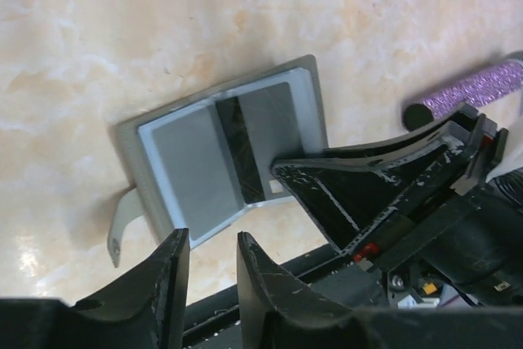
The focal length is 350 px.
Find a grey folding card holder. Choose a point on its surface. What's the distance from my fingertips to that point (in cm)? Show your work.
Where the fingertips would meet: at (209, 241), depth ≈ 14.9 cm
Grey folding card holder: at (202, 146), depth ≈ 25.1 cm
Ahead = object depth - fingertip depth = 25.1 - 14.9 = 10.2 cm
Right of the fingertips ≈ -0.5 cm
Down from the fingertips ≈ -5.4 cm
Distance = sqrt(ahead^2 + right^2 + down^2) = sqrt(10.2^2 + (-0.5)^2 + (-5.4)^2) = 11.6 cm
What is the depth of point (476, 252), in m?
0.18
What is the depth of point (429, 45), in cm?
38.7
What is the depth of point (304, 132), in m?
0.25
